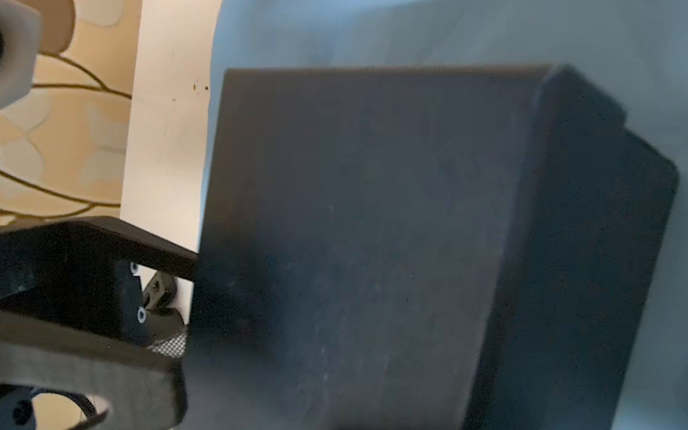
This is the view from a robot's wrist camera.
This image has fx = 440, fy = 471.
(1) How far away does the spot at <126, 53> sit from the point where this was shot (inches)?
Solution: 26.3 inches
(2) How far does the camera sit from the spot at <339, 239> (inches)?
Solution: 4.0 inches
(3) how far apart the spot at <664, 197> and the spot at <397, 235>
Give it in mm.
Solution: 71 millimetres
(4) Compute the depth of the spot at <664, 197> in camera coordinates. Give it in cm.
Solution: 9.7 centimetres
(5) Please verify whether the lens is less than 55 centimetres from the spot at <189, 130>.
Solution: Yes
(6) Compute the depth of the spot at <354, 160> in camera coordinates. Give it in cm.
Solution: 10.1 centimetres
